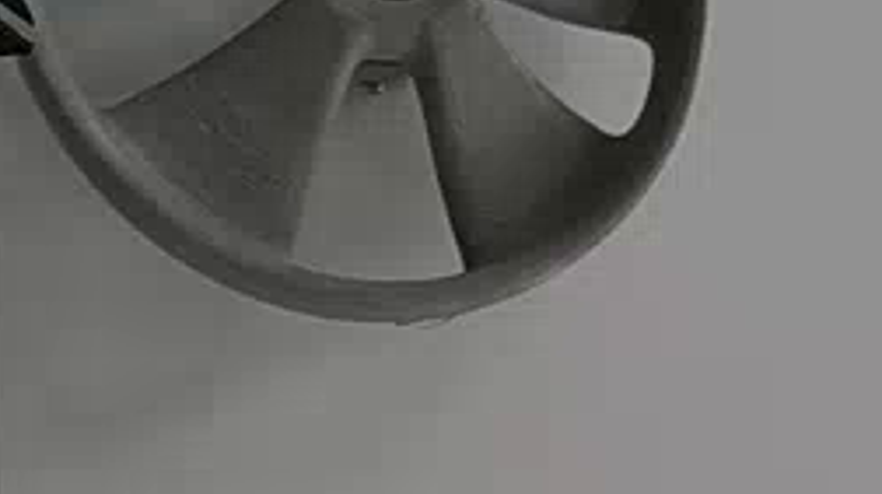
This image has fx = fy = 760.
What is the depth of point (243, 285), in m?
0.280
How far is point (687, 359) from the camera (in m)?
0.412
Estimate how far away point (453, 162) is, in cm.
31.9
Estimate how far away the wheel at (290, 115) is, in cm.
30.1
